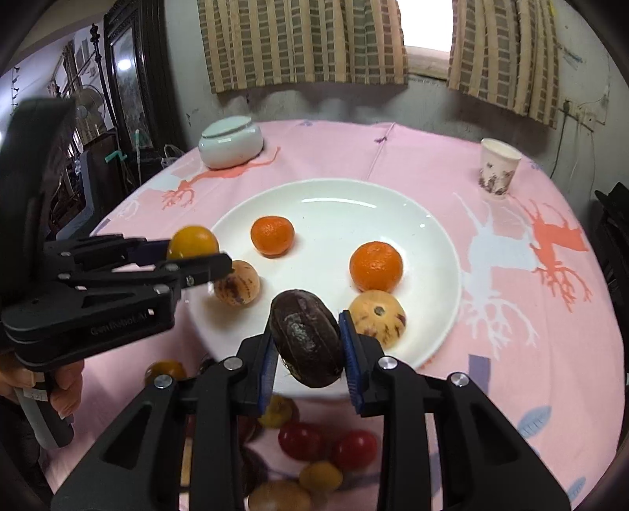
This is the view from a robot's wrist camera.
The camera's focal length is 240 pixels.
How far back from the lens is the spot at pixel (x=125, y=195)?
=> approx. 1.426 m
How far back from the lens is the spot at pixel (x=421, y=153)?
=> approx. 0.397 m
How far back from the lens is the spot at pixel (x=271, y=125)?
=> approx. 0.595 m
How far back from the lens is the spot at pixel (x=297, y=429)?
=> approx. 0.126 m
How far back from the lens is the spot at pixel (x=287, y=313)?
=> approx. 0.095 m
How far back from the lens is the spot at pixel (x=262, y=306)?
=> approx. 0.214 m
